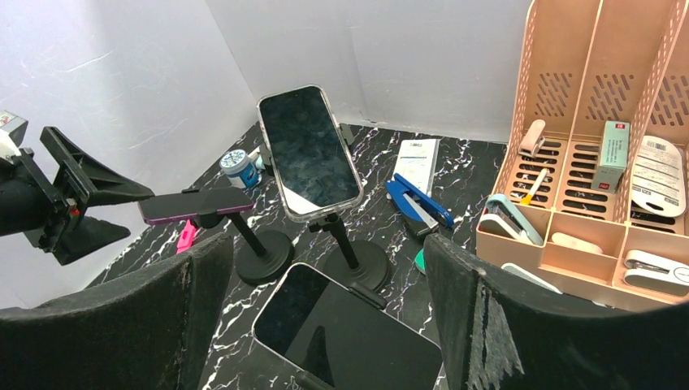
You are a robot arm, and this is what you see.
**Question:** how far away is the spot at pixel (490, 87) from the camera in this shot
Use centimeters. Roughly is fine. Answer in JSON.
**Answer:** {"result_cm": 66}

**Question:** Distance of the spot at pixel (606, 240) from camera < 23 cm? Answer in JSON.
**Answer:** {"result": false}

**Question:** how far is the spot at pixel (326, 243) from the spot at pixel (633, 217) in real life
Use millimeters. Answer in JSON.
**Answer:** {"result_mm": 480}

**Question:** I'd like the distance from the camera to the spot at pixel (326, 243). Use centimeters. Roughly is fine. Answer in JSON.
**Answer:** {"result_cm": 64}

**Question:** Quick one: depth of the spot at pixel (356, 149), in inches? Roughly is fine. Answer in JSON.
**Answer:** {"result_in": 32}

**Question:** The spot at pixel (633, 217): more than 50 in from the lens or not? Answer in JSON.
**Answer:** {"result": false}

